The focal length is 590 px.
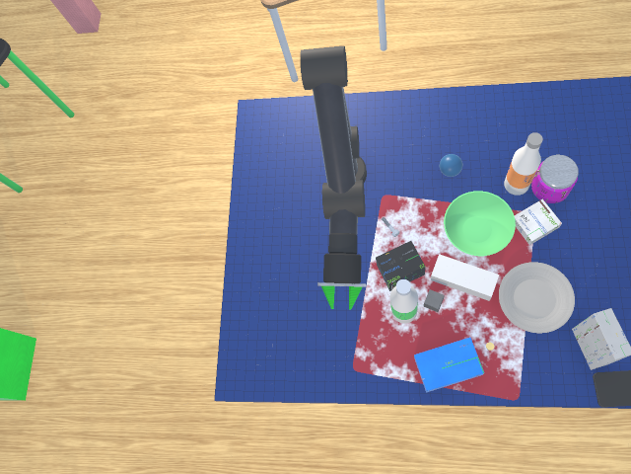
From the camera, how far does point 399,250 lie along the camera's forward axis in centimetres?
137.7

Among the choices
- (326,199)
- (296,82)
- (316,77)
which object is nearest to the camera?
(316,77)

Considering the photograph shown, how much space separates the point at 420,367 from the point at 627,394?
43.9 centimetres

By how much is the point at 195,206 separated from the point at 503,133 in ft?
4.018

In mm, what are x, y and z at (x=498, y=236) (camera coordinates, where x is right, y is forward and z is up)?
(438, 1416, 1)

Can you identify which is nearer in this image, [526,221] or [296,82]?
[526,221]

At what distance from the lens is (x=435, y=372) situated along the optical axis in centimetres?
130.7

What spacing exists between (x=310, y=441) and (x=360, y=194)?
108.0cm

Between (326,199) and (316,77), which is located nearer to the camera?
(316,77)

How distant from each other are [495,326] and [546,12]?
154.4cm

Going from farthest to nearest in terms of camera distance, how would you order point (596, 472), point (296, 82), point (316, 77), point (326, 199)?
1. point (296, 82)
2. point (596, 472)
3. point (326, 199)
4. point (316, 77)

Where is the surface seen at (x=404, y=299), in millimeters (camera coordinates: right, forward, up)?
(185, 1227, -130)

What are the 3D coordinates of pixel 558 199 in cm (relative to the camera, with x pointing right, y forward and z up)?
(57.9, 141.0, 8.8)

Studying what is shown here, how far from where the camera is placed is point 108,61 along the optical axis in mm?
2578

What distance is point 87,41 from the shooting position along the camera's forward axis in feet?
8.639

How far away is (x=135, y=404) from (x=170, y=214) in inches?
27.88

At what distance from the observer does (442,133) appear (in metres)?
1.540

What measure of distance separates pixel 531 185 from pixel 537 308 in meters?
0.306

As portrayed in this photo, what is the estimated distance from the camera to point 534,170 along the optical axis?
1.333 m

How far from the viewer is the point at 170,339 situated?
6.959 feet

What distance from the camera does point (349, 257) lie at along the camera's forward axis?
116.5cm

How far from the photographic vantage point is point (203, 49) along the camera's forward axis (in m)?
2.523
